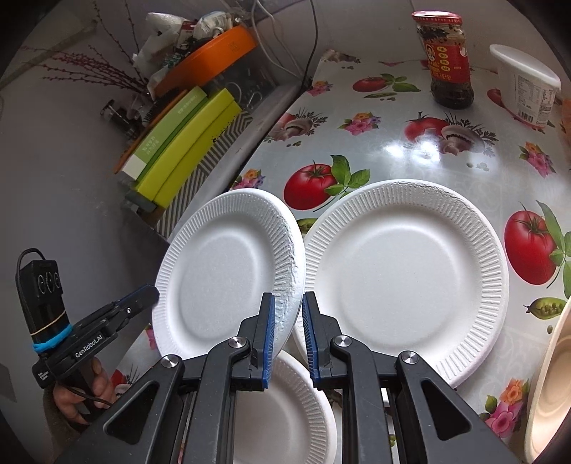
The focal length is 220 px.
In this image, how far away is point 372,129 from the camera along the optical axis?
0.787 ft

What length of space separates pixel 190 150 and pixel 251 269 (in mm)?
328

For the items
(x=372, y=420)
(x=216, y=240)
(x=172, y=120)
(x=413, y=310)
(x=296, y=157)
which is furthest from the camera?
(x=172, y=120)

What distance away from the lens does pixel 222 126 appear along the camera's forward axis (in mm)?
402

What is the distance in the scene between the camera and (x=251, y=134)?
1.346 feet

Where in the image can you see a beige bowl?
(550, 386)

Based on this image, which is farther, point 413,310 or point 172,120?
point 172,120

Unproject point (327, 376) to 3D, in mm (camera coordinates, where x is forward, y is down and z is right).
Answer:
(65, 46, 15)

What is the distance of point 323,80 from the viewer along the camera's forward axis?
0.358 m

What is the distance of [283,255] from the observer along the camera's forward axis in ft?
0.459

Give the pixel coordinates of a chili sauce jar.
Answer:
(450,61)

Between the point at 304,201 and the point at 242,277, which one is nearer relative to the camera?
the point at 242,277

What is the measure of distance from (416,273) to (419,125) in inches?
7.45

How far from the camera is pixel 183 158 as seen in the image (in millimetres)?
364

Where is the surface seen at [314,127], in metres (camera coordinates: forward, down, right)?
(0.301, -0.176, 0.045)

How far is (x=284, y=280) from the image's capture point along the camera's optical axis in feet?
0.430

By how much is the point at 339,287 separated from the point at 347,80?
39.7 centimetres

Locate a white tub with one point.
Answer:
(525, 82)

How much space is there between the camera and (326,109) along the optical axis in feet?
1.023

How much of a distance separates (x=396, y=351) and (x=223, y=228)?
176 mm
